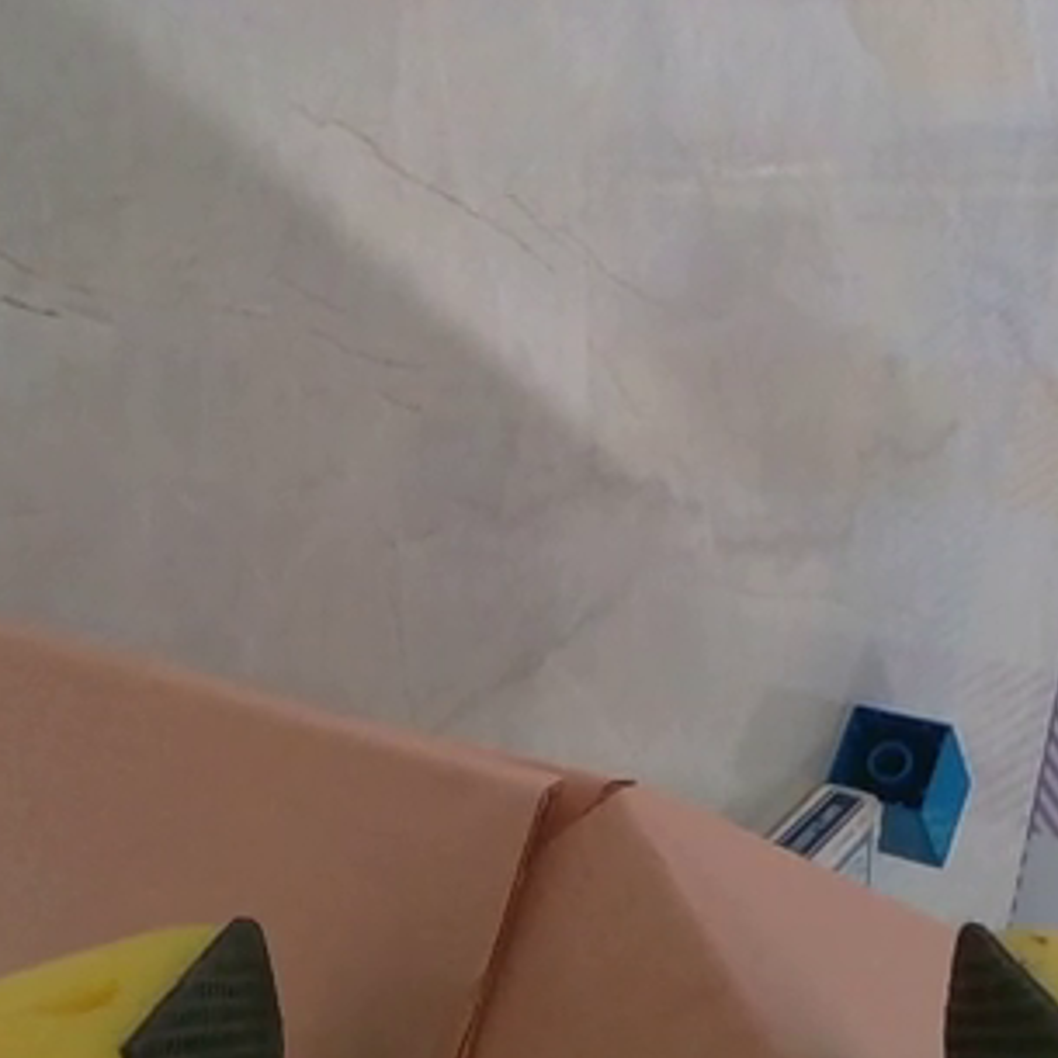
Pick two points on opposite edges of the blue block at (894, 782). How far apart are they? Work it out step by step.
Actual size: about 4.3 cm
Edges: (832, 765), (962, 802)
Size in pixels = sqrt((962 - 832)^2 + (802 - 765)^2) = 135 px
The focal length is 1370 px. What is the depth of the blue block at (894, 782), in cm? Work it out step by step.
Depth = focal length * actual size / size in pixels = 1370 * 4.3 / 135 = 43.6 cm
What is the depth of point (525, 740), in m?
0.276
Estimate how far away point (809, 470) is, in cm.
38.0
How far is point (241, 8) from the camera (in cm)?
19.2
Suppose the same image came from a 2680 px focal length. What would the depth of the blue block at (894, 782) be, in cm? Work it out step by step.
Depth = focal length * actual size / size in pixels = 2680 * 4.3 / 135 = 85.4 cm
